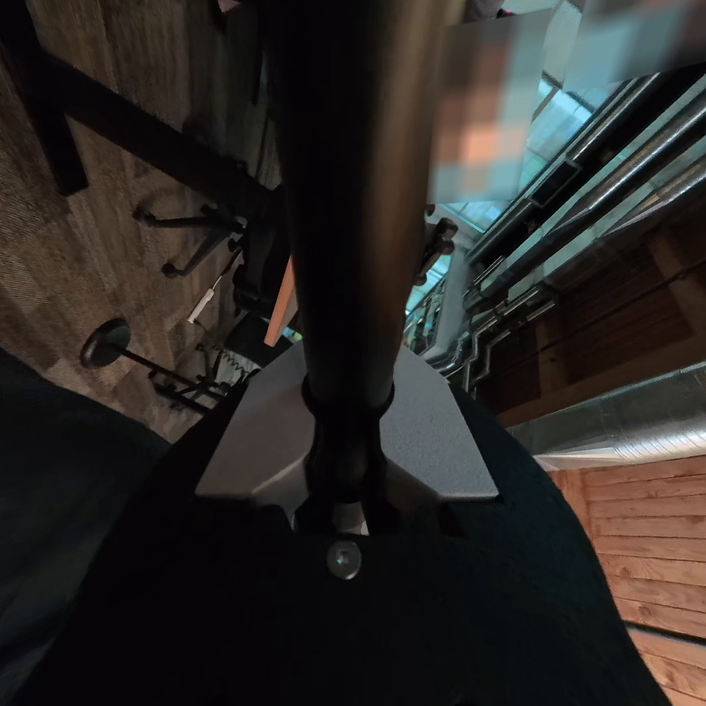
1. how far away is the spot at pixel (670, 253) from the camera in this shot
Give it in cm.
260.6 centimetres from the camera.
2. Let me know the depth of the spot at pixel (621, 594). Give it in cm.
201.2 centimetres from the camera.
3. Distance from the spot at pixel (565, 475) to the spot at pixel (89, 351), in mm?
Approximately 3432 millimetres.
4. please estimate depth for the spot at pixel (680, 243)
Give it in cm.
285.7 centimetres or so.
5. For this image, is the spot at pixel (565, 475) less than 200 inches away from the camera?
yes
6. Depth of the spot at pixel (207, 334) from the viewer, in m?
About 2.435 metres.
